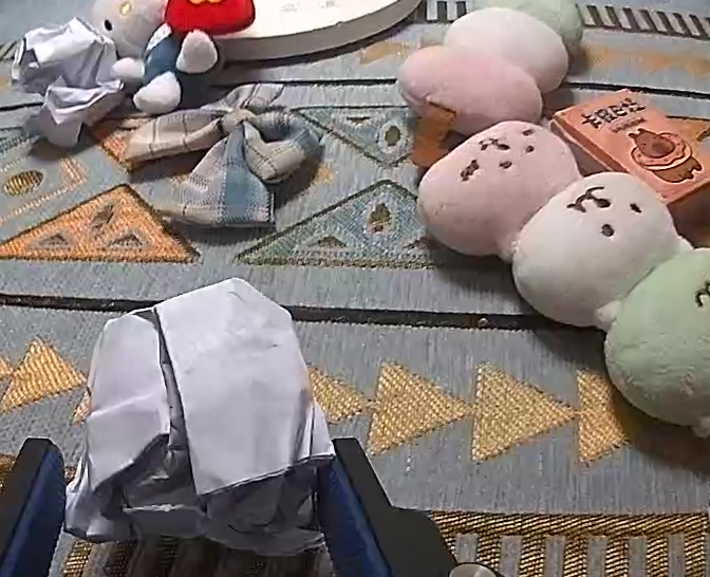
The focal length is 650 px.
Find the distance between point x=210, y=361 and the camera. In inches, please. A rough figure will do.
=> 4 inches
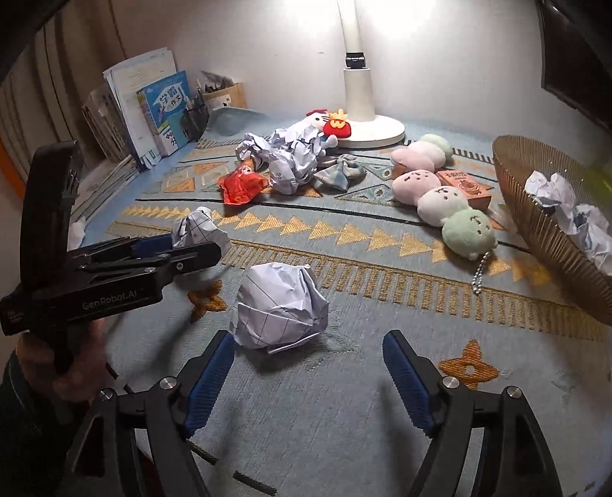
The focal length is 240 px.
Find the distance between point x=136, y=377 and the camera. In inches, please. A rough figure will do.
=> 5 inches
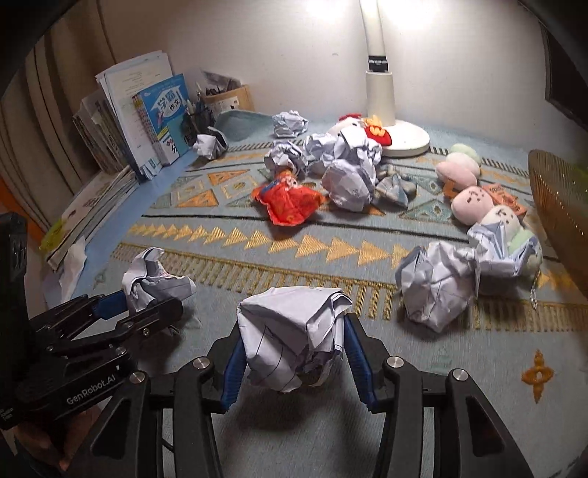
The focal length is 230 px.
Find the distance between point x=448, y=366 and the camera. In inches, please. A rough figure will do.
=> 4 inches
